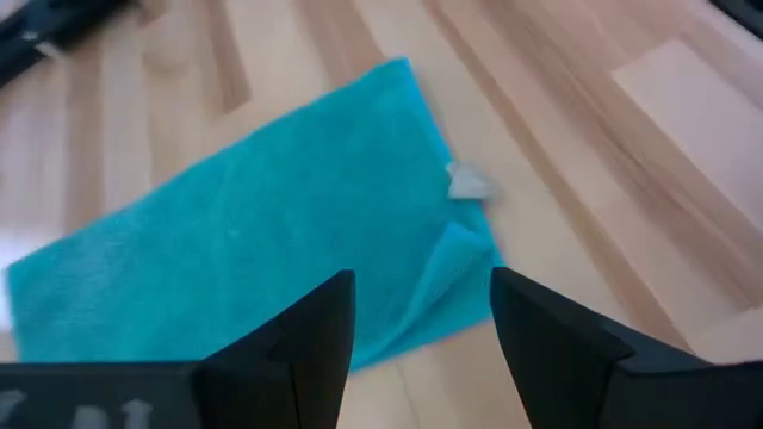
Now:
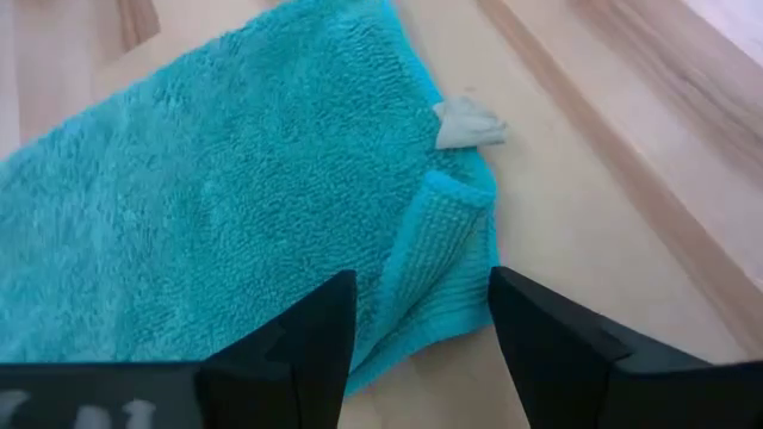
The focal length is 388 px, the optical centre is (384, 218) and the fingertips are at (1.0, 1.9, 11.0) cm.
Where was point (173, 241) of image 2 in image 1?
[262, 256]
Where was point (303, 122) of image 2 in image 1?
[357, 173]
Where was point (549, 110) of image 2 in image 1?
[527, 171]
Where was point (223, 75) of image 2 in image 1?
[300, 139]
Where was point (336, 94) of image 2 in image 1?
[380, 155]
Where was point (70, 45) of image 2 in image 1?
[185, 106]
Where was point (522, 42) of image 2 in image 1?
[512, 119]
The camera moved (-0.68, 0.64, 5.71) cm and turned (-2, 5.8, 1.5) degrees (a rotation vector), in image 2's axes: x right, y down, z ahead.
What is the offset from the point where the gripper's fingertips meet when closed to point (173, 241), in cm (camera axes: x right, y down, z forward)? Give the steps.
In image 1: (262, 256)
Lens distortion: small
Without the rotation = (262, 256) rotated by (2, -5.8, -1.5) degrees = (219, 247)
Shift in x = 219 - 173 = 46 px
Pixels from centre = 219 - 384 = -165 px
Depth = (focal length · move right - pixels from centre · move ahead) / shift = (388 · (-0.68) - (-165) · 5.71) / 46 = (-263.84 - (-942.15)) / 46 = 678.31 / 46 = 14.7 cm
Right of the camera = (x - centre x) · depth / focal length = (173 - 384) · 14.7 / 388 = -8.0 cm
Down from the camera = (y - centre y) · depth / focal length = (241 - 218) · 14.7 / 388 = 0.9 cm
From the fingertips = (right, down, depth) - fingertips = (-8.0, 0.9, 14.7) - (1.0, 1.9, 11.0) = (-9.0, -1.0, 3.7) cm
Between the fingers? no
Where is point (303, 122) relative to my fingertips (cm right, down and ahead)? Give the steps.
In image 1: (357, 173)
Lens distortion: small
Without the rotation = (357, 173) rotated by (2, -5.8, -1.5) degrees = (316, 160)
Shift in y = 160 - 122 = 38 px
Pixels from centre = 160 - 218 = -58 px
Depth = (focal length · move down - pixels from centre · move ahead) / shift = (388 · 0.64 - (-58) · 5.71) / 38 = (248.32 - (-331.18)) / 38 = 579.5 / 38 = 15.2 cm
Right of the camera = (x - centre x) · depth / focal length = (303 - 384) · 15.2 / 388 = -3.2 cm
Down from the camera = (y - centre y) · depth / focal length = (122 - 218) · 15.2 / 388 = -3.8 cm
From the fingertips = (right, down, depth) - fingertips = (-3.2, -3.8, 15.2) - (1.0, 1.9, 11.0) = (-4.2, -5.7, 4.2) cm
Between the fingers? no
